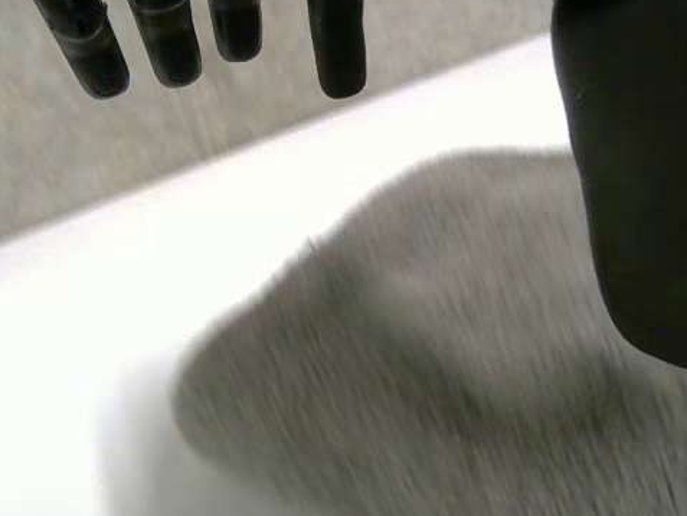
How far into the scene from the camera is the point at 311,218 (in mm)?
417

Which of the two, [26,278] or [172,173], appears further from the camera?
[172,173]

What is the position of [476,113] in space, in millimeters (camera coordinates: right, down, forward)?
(132, -145, 560)

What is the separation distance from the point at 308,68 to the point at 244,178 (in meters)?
0.191

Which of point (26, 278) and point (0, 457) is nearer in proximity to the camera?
point (0, 457)

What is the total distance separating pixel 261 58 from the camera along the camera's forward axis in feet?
2.058

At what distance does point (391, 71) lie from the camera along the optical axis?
0.716m

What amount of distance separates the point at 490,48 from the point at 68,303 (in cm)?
64.6

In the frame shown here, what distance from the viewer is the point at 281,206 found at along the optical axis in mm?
452

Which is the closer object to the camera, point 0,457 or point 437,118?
point 0,457

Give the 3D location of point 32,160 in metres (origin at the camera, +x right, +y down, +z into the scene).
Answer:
(-0.304, -0.095, 0.548)

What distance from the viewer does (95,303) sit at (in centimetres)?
38.0

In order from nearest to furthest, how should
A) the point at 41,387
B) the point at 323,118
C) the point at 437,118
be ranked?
the point at 41,387
the point at 437,118
the point at 323,118

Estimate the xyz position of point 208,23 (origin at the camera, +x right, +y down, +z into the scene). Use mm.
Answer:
(-142, -245, 583)

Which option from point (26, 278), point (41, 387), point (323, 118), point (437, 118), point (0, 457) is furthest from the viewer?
point (323, 118)

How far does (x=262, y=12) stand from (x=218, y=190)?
0.225 metres

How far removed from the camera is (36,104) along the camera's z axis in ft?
1.758

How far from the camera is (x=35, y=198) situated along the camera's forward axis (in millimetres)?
559

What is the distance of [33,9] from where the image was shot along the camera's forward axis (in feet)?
1.676

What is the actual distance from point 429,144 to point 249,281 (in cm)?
23.0

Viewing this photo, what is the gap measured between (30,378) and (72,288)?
0.350ft

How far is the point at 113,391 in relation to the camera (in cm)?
28.7

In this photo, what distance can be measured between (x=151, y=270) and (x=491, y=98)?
1.276 ft
